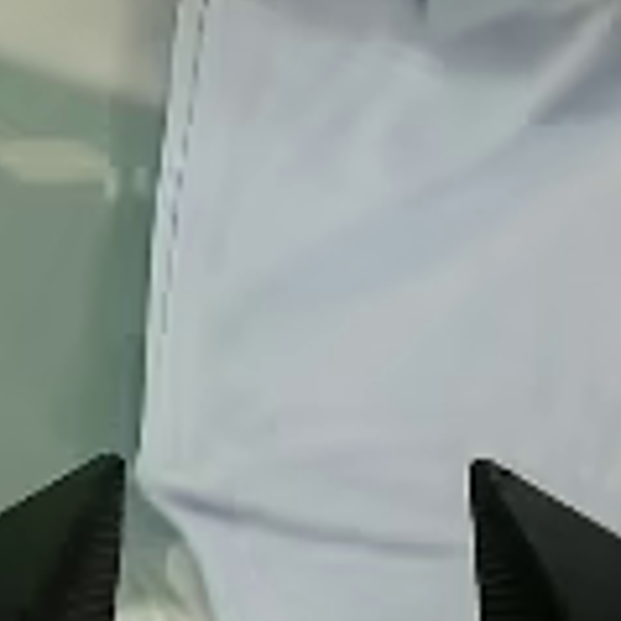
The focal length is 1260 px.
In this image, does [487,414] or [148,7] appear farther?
[487,414]

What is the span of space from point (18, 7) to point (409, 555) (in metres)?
0.183

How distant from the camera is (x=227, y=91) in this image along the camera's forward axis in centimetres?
26.7

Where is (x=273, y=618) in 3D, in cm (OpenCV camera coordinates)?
(-0.9, 7.9, 32.3)

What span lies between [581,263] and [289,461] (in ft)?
0.330

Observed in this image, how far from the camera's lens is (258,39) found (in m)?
0.267

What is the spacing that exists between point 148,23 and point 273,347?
8.3 cm

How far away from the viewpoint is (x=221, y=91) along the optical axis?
0.266 metres

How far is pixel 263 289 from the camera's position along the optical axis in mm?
288

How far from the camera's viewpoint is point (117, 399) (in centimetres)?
27.7

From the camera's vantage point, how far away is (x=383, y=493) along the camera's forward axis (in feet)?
1.079

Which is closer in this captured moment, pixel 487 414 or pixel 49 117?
pixel 49 117

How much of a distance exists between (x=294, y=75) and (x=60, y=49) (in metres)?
0.056

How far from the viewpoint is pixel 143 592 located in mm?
296

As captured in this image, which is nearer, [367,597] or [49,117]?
[49,117]

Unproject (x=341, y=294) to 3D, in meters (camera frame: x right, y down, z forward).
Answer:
(0.008, -0.004, 0.302)

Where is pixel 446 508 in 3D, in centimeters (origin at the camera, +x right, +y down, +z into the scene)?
(3.7, 5.4, 34.4)

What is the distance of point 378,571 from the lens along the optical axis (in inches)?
13.28

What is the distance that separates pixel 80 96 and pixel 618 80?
152 millimetres

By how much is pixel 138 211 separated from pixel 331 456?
0.286 ft

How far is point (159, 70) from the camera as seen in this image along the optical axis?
0.256 m
